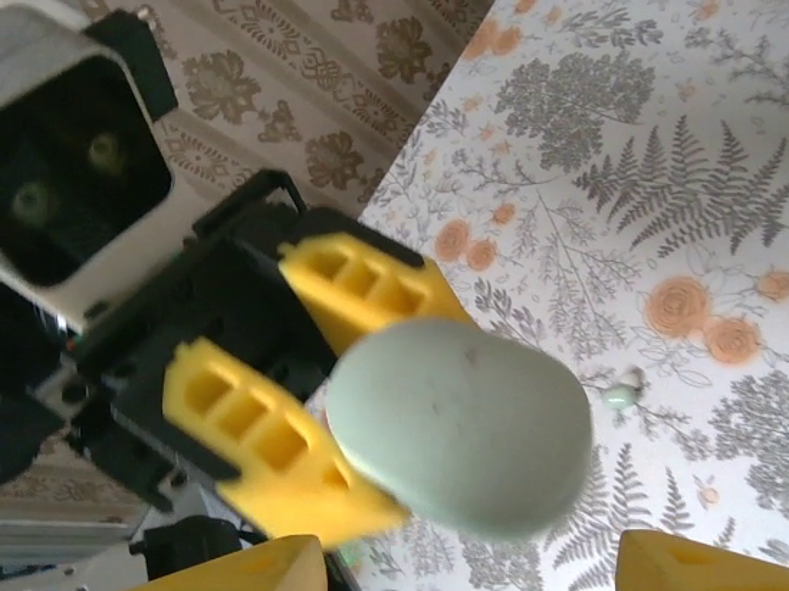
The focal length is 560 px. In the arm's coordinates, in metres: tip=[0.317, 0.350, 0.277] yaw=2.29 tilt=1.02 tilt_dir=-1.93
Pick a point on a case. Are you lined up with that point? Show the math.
Case: at (460, 423)
Where the gripper would land if lowered straight down: (778, 571)
Offset right in the picture ≈ -0.004 m
Offset up in the picture ≈ 0.025 m
Picture right, in the arm's axes = (cos(yaw), sin(yaw)) = (cos(2.29), sin(2.29)) = (-0.659, 0.752)
Picture up, in the arm's axes = (-sin(yaw), cos(yaw)) = (-0.752, -0.659)
Move = offset right × picture right + offset up × picture up = -0.004 × (-0.659, 0.752) + 0.025 × (-0.752, -0.659) = (-0.016, -0.019) m
Goal = tip + move = (0.317, 0.350) + (-0.016, -0.019) = (0.301, 0.331) m
Distance to move = √((-0.016)² + (-0.019)²) = 0.025 m
Lined up (within 0.02 m)? 0.025 ≥ 0.02, so no
